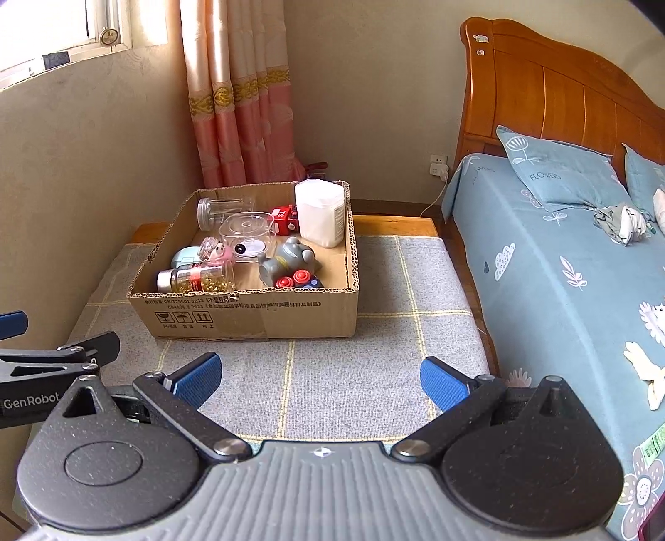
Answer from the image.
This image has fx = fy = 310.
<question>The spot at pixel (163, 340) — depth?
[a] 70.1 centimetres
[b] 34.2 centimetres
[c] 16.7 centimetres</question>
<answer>[b] 34.2 centimetres</answer>
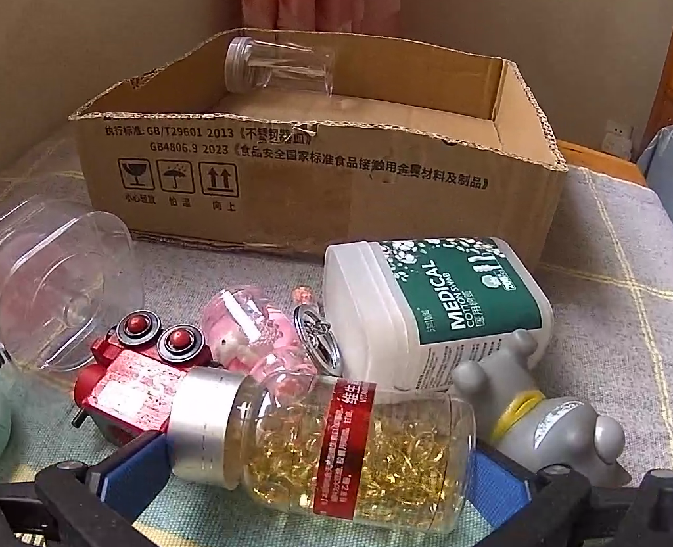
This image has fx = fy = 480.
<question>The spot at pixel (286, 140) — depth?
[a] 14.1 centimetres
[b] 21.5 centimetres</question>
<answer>[b] 21.5 centimetres</answer>
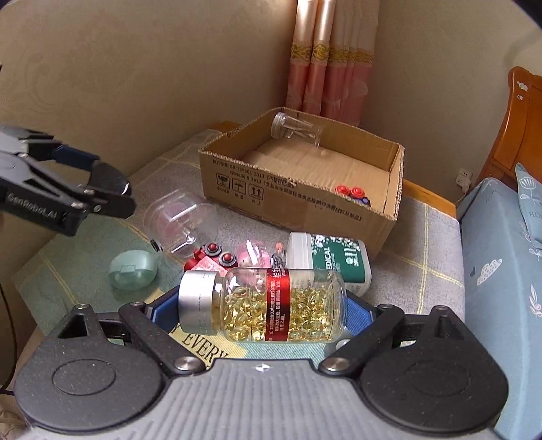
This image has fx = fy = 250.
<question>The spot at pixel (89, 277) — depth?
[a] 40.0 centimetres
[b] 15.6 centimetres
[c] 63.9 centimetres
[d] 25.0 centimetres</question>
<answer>[d] 25.0 centimetres</answer>
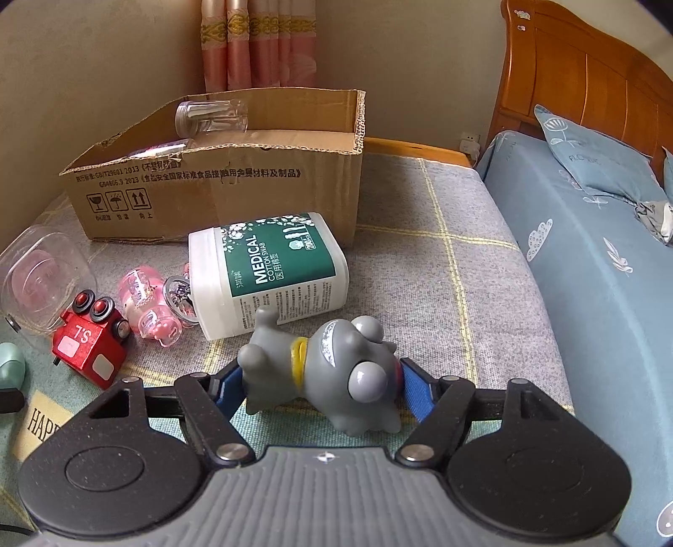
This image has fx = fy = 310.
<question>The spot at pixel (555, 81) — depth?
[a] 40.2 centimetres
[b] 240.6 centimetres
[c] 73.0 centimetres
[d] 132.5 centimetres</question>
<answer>[c] 73.0 centimetres</answer>
